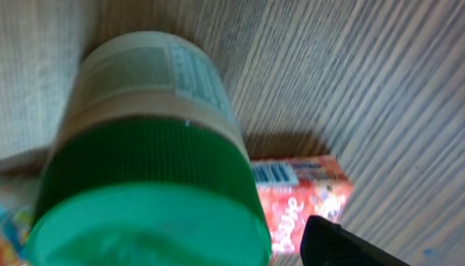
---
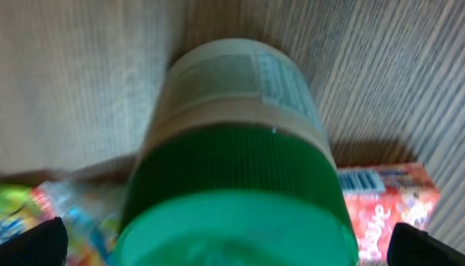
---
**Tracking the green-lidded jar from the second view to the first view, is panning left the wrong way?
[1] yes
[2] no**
2

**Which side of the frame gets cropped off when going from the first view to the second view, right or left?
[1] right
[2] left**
1

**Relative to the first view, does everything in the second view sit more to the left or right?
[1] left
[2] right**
2

